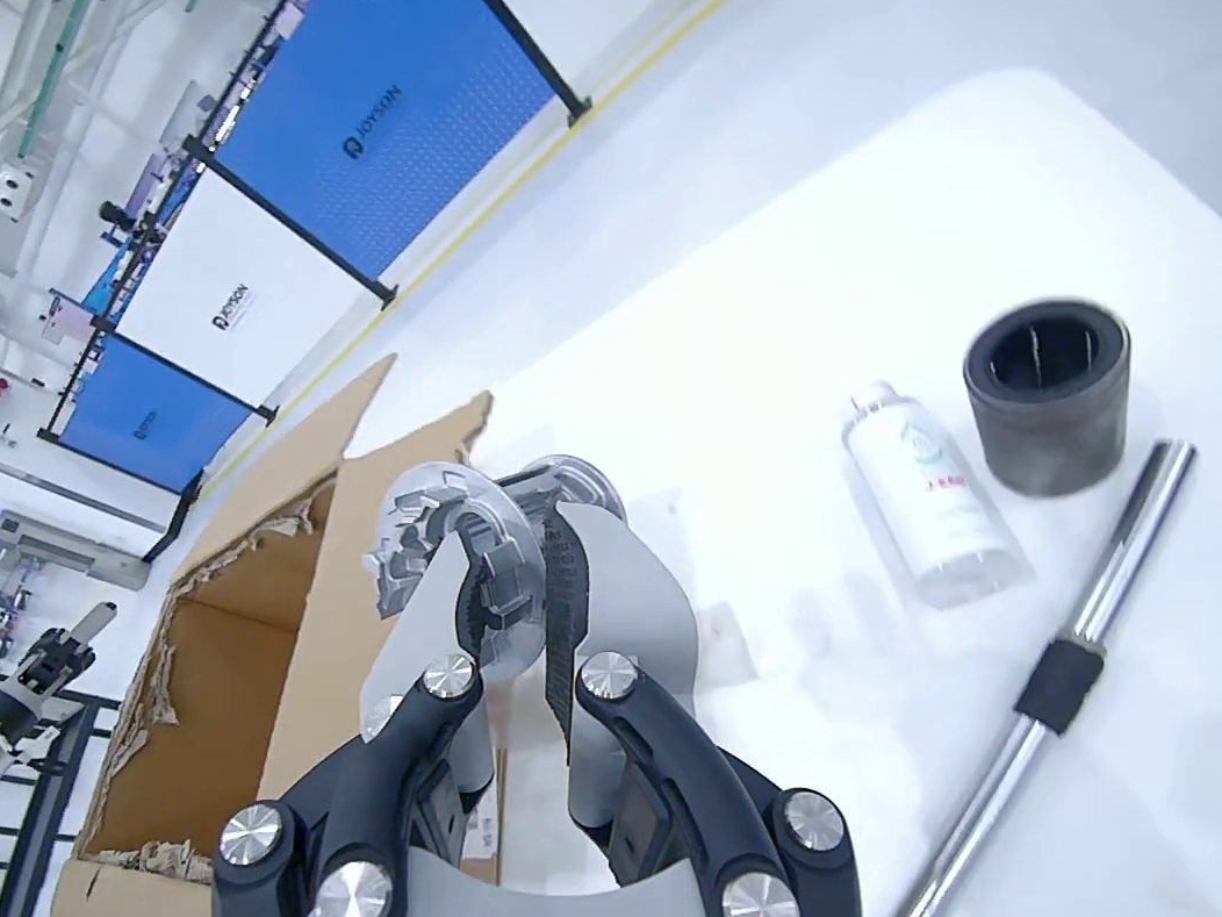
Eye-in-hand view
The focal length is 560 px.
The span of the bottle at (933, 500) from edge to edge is 4.4 cm.
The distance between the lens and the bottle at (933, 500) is 23.0 cm.
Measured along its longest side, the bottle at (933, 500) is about 11.3 cm.
